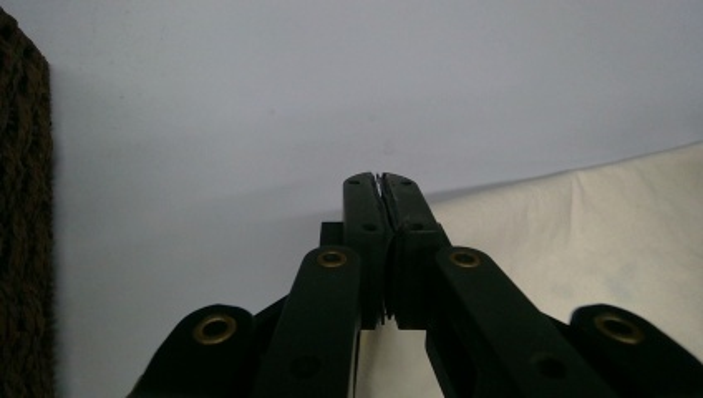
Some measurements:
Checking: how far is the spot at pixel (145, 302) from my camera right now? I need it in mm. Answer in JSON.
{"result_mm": 145}
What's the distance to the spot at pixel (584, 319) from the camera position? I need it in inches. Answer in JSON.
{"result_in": 2.4}
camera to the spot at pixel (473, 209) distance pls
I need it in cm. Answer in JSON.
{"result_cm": 18.2}
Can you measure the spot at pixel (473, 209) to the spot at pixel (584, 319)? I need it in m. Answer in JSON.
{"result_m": 0.124}
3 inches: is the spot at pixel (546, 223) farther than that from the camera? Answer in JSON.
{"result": true}
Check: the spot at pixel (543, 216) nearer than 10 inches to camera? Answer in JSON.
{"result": true}
